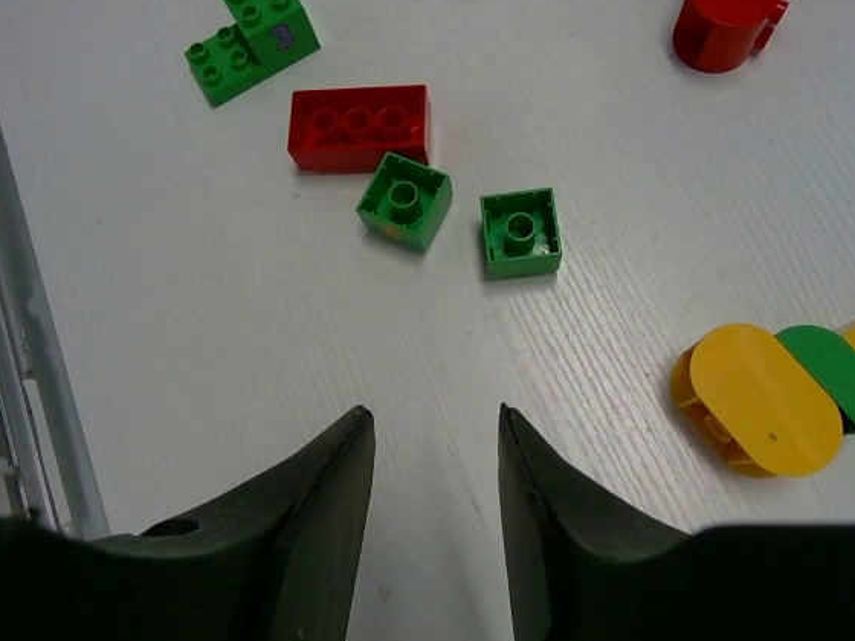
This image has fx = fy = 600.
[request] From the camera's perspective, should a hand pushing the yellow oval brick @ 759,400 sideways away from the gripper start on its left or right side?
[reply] left
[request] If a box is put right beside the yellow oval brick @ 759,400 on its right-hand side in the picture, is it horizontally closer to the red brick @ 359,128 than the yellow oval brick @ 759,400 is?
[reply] no
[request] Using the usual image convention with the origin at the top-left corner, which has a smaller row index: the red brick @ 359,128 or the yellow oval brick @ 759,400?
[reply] the red brick
